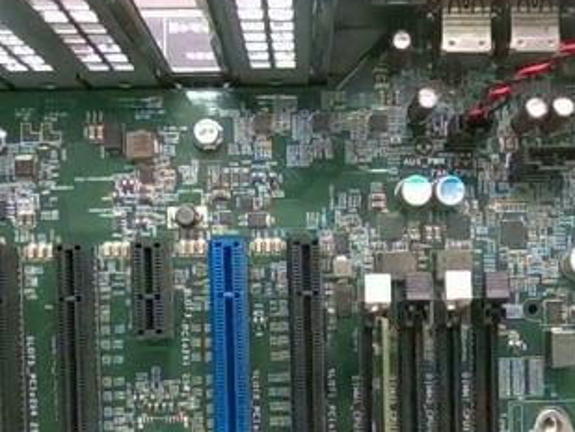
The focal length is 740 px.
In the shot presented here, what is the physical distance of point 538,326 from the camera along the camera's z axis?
0.198 meters

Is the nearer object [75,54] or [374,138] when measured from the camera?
[75,54]

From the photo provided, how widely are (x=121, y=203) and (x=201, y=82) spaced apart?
3.9 cm

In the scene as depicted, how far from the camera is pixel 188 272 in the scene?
0.665 ft

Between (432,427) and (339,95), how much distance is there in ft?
0.311

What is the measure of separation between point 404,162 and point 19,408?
0.125 metres

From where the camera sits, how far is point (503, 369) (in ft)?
0.644

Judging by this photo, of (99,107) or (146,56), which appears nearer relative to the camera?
(146,56)

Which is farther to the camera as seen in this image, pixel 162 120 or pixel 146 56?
pixel 162 120

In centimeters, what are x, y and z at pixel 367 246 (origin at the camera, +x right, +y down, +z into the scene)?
(2.2, 0.9, 20.2)

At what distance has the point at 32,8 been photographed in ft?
0.517

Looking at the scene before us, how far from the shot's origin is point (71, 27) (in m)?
0.168

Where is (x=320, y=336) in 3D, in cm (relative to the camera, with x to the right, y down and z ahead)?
(0.9, 3.3, 19.7)

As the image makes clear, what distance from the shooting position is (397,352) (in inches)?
7.70

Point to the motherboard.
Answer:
(155, 133)

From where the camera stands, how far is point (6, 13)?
16.1cm

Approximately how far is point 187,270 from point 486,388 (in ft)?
0.289

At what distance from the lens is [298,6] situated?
0.517 feet
